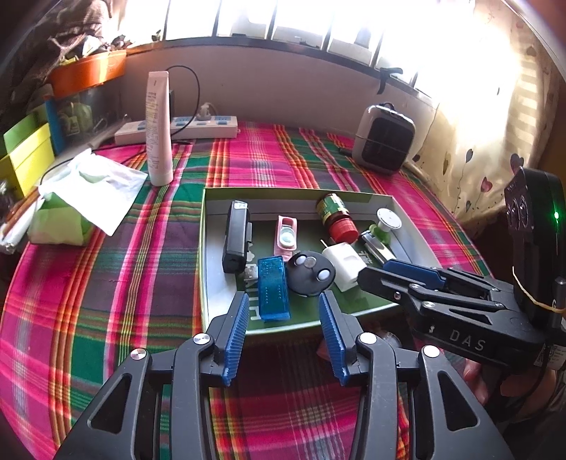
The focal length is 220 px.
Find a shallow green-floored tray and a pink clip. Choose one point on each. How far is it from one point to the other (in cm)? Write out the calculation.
Shallow green-floored tray: at (266, 203), depth ≈ 23.0 cm
Pink clip: at (286, 232), depth ≈ 19.8 cm
Gap in the image plane ≈ 3.8 cm
Depth gap = 23.0 - 19.8 = 3.2 cm
Total distance = √(gap in the image plane² + depth gap²) = √(3.8² + 3.2²) = 5.0 cm
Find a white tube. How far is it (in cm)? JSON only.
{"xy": [158, 134], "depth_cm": 19.6}
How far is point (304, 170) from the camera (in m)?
0.34
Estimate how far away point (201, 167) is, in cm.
28.4
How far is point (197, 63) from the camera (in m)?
0.38
